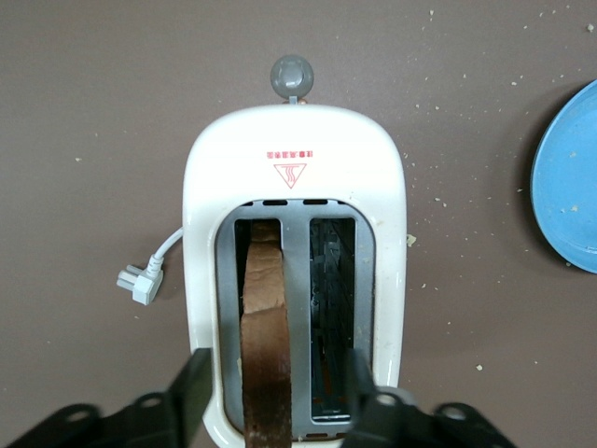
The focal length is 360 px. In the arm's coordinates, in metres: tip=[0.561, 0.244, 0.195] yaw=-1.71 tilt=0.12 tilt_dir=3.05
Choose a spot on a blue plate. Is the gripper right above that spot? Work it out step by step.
Blue plate: pixel (564, 167)
Going straight down, the gripper lands at: (278, 364)
Gap right in the picture ≈ 0.269 m
Gap up in the picture ≈ 0.075 m
Picture right, in the arm's axes = (cos(yaw), sin(yaw)) = (cos(-1.71), sin(-1.71)) = (-0.139, -0.990)
Picture up, in the arm's axes = (-sin(yaw), cos(yaw)) = (0.990, -0.139)
Move = gap right × picture right + gap up × picture up = 0.269 × (-0.139, -0.990) + 0.075 × (0.990, -0.139) = (0.037, -0.277) m
New position = tip + move = (0.561, 0.244) + (0.037, -0.277) = (0.598, -0.033) m
Distance to move = √(0.037² + (-0.277)²) = 0.279 m
Lined up (within 0.02 m)? 0.279 ≥ 0.02, so no
